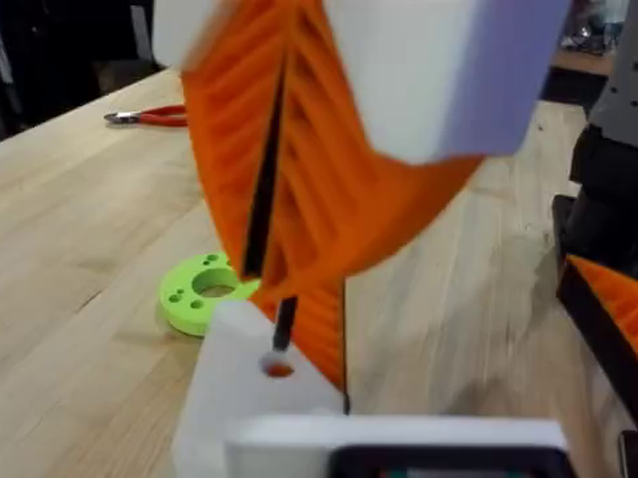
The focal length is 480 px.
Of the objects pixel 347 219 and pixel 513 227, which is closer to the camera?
pixel 347 219

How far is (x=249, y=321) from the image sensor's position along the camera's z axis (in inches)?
5.04

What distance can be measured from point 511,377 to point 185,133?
21.53 inches

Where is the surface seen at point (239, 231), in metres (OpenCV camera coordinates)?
(-0.023, -0.002, 0.141)

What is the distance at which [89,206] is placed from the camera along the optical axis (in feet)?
1.75

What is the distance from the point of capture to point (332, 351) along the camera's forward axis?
0.17 meters

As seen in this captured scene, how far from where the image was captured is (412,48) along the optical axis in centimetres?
8.1

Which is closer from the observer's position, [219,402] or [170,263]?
[219,402]

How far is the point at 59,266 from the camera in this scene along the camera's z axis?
44.7 cm

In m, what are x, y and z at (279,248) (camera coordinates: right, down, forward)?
(-0.010, 0.003, 0.127)

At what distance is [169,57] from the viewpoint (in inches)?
5.45

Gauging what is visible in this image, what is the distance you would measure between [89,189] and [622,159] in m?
0.54

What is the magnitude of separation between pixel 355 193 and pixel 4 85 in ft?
8.67

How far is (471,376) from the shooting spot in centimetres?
35.4

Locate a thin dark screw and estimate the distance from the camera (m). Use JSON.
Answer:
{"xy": [281, 318], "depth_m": 0.132}

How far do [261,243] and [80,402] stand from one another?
10.26 inches

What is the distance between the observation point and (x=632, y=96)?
0.37 metres

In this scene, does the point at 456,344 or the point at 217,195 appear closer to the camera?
the point at 217,195
